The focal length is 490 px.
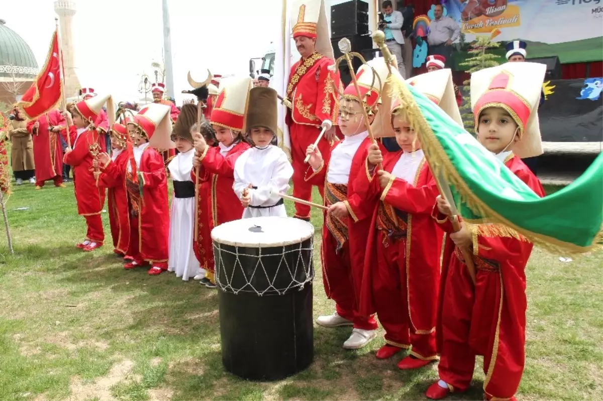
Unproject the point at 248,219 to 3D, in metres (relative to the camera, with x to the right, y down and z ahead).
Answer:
(-0.37, 0.13, 3.46)

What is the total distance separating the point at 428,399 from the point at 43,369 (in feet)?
8.37

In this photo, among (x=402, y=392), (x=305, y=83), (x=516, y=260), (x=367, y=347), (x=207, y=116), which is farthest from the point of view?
(x=207, y=116)

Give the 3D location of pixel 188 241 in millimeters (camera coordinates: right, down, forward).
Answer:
(-1199, 431, 5211)

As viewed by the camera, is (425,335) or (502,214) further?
(425,335)

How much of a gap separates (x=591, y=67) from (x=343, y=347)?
397 inches

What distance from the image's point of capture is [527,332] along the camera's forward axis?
3613mm

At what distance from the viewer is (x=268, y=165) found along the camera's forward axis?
4152 mm

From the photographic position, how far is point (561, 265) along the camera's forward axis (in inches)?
196

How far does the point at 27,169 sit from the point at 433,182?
12830 mm

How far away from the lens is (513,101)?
245cm

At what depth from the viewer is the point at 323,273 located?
367cm

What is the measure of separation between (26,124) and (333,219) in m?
11.5

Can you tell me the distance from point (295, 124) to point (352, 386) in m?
3.15

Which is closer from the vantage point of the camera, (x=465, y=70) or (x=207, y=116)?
(x=207, y=116)

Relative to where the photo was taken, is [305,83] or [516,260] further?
[305,83]

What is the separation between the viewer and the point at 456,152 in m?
1.77

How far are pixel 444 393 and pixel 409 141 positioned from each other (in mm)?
1494

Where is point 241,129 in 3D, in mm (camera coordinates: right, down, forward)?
(-532, -633, 4367)

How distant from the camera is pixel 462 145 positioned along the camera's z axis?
6.03 ft

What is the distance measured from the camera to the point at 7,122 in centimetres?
609

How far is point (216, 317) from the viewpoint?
414 centimetres

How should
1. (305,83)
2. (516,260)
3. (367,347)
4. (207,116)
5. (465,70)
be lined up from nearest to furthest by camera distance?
(516,260) → (367,347) → (305,83) → (207,116) → (465,70)
